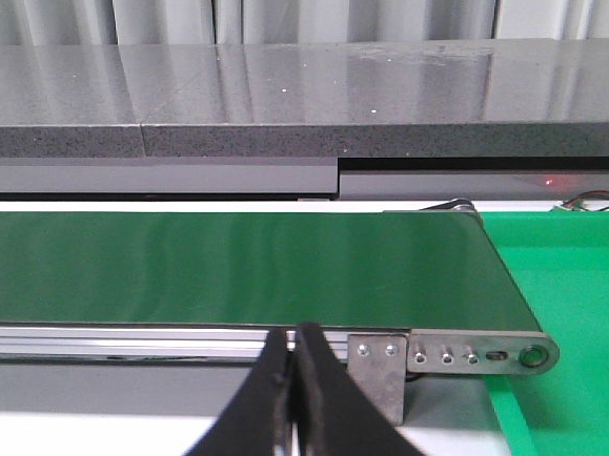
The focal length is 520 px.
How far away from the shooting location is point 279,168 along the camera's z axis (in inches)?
23.60

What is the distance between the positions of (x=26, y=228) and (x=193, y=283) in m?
0.169

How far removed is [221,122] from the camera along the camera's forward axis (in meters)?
0.577

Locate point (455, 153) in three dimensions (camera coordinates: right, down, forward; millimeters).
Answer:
(165, -81, 571)

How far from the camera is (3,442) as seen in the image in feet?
1.030

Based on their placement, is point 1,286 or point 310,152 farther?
point 310,152

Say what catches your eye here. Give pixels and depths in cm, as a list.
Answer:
- metal bracket (377, 373): 30.5 cm
- green mat (566, 299): 43.2 cm

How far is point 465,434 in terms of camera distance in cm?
31.8

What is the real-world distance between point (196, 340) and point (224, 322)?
2.0 centimetres

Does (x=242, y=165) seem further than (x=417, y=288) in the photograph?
Yes

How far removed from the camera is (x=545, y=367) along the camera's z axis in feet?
0.968

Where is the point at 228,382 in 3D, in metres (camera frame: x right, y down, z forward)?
(-0.052, 0.107, 0.359)

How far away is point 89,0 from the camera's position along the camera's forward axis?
1090 millimetres

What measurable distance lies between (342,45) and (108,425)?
35.96 inches

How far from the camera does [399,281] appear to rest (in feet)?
1.109

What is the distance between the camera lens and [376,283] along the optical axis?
1.103ft

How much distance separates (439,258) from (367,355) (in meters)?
0.100
